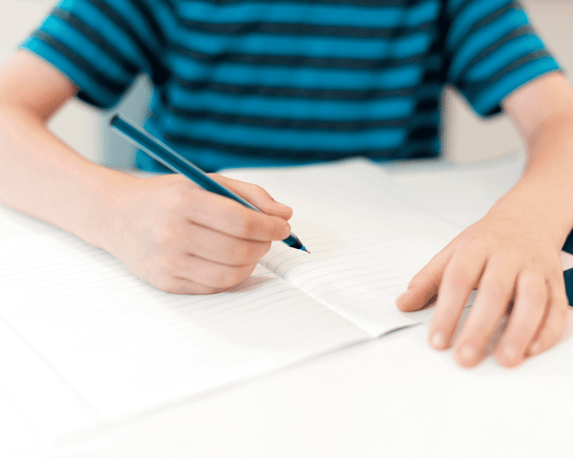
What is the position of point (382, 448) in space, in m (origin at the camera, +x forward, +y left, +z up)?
(0.25, -0.05, -0.11)

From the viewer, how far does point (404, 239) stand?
0.47 metres

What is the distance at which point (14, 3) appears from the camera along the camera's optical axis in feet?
2.98

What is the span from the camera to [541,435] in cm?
27

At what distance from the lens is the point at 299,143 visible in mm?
781

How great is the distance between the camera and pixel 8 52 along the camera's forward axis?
910 millimetres

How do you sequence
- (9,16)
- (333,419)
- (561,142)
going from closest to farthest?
(333,419), (561,142), (9,16)

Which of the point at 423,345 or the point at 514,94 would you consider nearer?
the point at 423,345

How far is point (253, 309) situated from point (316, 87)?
0.49 m

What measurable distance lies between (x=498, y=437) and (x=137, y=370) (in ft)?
0.64

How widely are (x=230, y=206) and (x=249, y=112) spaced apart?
0.45 m

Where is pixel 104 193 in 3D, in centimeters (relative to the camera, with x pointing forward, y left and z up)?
(42, 15, 3)

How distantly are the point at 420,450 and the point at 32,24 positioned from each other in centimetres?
97

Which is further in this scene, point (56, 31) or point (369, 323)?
point (56, 31)

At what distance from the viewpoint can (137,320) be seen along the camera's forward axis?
13.3 inches

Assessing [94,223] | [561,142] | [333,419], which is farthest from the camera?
[561,142]

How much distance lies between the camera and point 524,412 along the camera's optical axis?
280 millimetres

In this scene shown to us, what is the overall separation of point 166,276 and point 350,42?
520 millimetres

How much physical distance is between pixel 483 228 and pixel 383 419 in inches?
7.6

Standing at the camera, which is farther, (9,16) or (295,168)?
(9,16)

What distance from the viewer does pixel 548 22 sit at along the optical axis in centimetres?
138

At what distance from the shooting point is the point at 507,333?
1.08 feet

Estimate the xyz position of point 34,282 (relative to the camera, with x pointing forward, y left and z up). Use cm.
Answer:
(38, 18, -4)
